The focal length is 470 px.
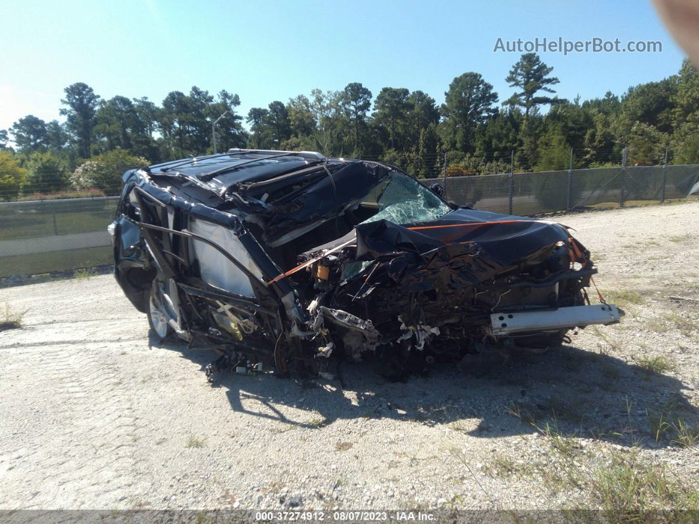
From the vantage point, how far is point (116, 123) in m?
51.7

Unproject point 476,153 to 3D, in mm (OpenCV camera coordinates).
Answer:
(12681, -10803, 46750)

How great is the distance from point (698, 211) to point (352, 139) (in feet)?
105

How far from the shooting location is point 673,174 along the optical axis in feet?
64.6

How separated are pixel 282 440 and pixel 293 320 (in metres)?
0.88

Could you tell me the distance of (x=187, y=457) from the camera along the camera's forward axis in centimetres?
316

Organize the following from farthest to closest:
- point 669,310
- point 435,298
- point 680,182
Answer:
point 680,182 > point 669,310 > point 435,298

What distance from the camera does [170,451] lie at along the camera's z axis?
324cm

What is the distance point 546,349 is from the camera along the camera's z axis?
4145 millimetres

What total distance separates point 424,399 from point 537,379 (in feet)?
3.35

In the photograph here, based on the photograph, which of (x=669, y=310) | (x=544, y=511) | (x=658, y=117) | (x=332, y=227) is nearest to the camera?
(x=544, y=511)

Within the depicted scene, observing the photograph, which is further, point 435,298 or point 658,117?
point 658,117

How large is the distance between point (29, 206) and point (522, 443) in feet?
37.7

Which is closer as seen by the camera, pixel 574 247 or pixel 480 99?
pixel 574 247

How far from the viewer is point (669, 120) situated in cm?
4122

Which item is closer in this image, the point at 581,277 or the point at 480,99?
the point at 581,277

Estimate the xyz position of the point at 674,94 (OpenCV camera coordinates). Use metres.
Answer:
(28.71, -14.77, 41.28)

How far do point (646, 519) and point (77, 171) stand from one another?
2042 cm

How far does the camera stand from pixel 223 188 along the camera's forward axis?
14.0 feet

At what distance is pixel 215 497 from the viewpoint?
8.95 feet

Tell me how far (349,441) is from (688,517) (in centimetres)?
190

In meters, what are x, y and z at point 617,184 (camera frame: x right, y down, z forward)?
(10.50, -3.02, 18.33)

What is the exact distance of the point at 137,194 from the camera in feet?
16.8
